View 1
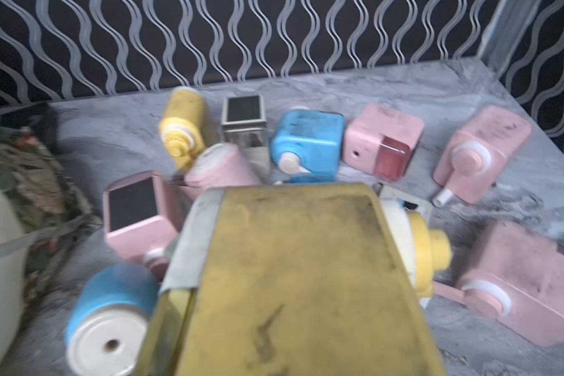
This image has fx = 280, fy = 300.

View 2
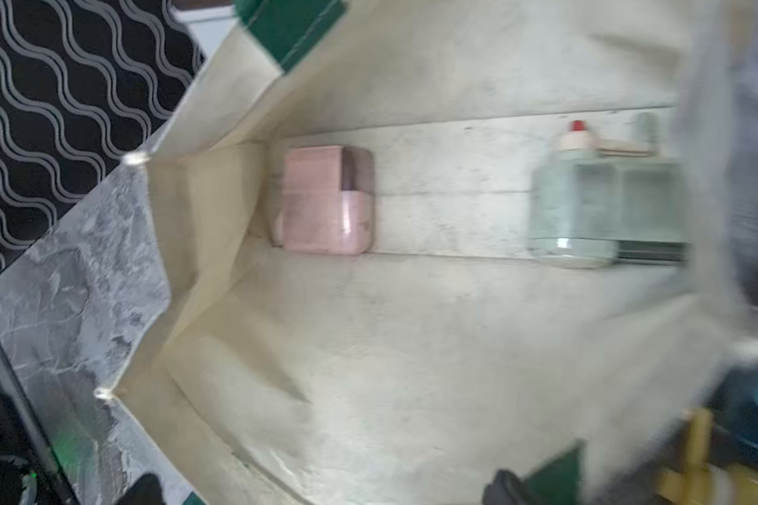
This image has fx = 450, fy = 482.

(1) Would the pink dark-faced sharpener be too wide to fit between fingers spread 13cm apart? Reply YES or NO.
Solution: NO
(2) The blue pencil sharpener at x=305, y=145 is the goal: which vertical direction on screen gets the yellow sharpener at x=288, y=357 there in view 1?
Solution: up
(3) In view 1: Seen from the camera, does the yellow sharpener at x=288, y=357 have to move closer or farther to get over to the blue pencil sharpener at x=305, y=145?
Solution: farther
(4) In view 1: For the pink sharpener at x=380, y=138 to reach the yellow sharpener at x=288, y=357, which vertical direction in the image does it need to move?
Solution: down
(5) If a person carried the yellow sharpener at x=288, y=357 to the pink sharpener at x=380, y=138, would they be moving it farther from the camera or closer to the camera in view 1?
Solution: farther
